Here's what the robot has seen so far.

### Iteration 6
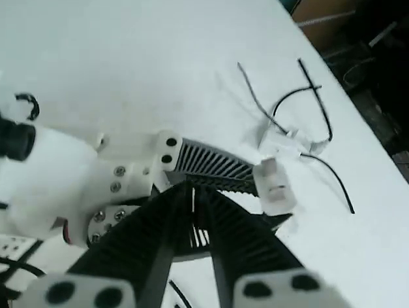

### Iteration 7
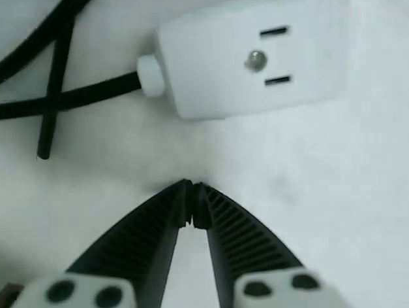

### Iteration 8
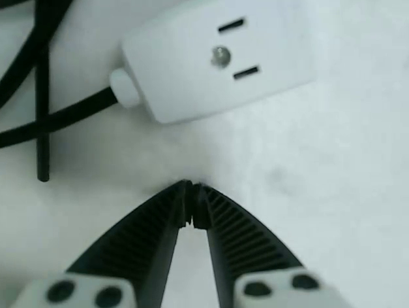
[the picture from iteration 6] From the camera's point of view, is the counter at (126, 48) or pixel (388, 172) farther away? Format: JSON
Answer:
{"value": "pixel (388, 172)"}
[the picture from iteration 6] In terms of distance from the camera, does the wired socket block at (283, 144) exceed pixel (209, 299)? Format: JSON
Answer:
{"value": true}
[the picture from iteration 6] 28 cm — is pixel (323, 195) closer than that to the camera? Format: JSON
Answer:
{"value": false}
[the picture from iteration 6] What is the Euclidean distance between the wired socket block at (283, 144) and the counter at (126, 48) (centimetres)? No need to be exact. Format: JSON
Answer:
{"value_cm": 28}
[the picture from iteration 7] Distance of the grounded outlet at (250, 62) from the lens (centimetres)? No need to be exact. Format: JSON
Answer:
{"value_cm": 8}
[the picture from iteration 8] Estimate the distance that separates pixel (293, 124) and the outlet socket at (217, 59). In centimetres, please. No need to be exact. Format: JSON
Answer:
{"value_cm": 4}
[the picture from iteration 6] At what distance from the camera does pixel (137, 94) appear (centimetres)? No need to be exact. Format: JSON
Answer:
{"value_cm": 42}
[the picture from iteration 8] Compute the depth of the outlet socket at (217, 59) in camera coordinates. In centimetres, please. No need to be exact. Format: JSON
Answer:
{"value_cm": 8}
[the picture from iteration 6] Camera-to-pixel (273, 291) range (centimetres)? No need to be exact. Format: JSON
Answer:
{"value_cm": 7}
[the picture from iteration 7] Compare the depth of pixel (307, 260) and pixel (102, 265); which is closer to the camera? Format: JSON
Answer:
{"value": "pixel (102, 265)"}
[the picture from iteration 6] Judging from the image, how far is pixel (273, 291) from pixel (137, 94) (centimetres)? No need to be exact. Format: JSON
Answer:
{"value_cm": 39}
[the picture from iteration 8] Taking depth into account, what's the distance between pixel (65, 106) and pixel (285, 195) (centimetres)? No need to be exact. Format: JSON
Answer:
{"value_cm": 9}
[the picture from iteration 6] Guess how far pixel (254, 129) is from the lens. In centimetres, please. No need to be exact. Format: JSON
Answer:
{"value_cm": 46}
